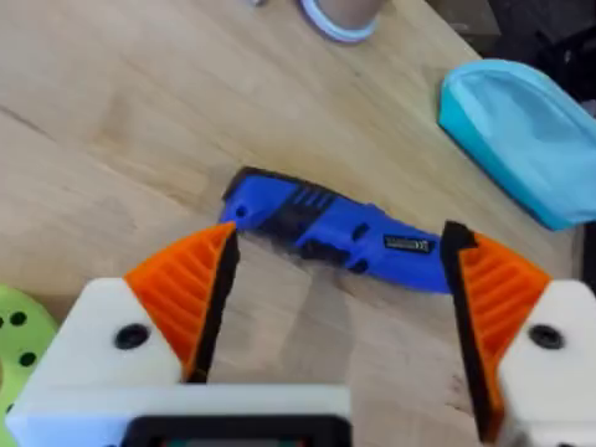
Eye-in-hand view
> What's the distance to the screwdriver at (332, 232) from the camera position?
about 0.287 m
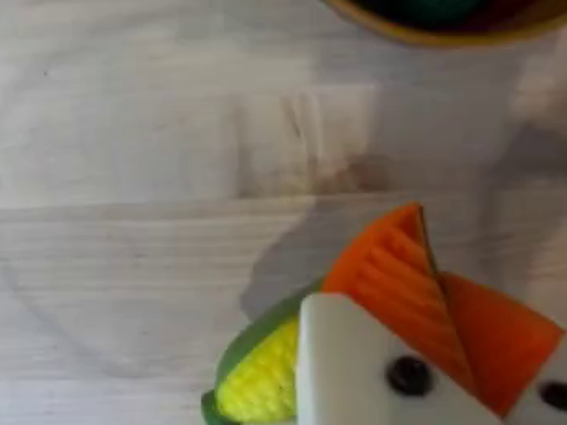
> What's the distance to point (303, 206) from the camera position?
about 0.285 m
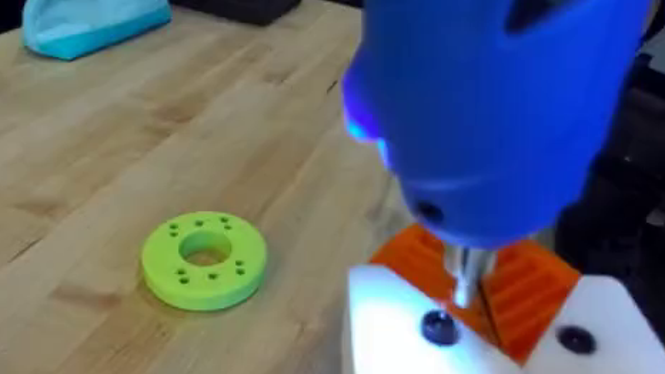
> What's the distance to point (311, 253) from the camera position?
about 0.412 m
